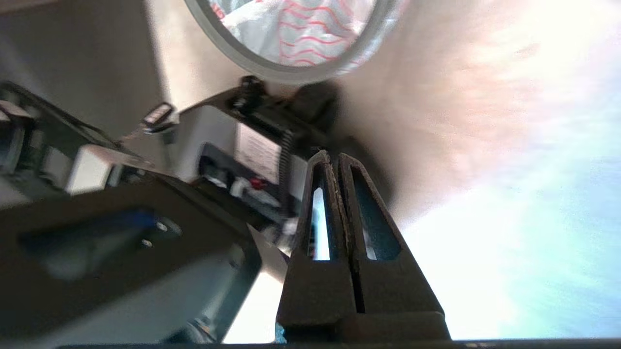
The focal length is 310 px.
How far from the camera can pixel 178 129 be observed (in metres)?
0.608

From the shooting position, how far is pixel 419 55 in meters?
0.537

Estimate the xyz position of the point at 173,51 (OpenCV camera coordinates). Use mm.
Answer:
(-379, -342, 851)

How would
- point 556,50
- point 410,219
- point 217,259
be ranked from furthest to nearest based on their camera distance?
point 410,219 > point 556,50 > point 217,259

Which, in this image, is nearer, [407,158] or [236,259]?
[236,259]

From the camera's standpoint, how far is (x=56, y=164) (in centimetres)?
50.1

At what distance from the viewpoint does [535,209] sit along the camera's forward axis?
1.908 feet

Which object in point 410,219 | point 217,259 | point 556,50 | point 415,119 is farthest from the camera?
point 410,219

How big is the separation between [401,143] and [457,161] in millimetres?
115

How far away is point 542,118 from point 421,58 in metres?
0.214

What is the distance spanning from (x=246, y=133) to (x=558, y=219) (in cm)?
58.5

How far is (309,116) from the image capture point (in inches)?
23.36

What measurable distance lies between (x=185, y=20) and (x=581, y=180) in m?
0.899

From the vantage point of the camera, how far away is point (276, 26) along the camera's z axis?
14.60 inches

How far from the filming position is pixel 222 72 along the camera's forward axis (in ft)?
2.628

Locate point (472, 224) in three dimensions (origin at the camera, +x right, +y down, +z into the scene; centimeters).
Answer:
(35.1, 10.6, 67.8)

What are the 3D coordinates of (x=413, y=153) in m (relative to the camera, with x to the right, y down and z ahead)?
(0.215, -0.046, 0.658)

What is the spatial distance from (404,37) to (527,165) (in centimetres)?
31.1

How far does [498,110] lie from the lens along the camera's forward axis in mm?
519

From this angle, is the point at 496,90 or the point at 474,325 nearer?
the point at 496,90

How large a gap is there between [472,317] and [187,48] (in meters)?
1.062

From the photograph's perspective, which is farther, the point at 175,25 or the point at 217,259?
the point at 175,25

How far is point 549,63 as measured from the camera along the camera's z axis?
0.444 meters
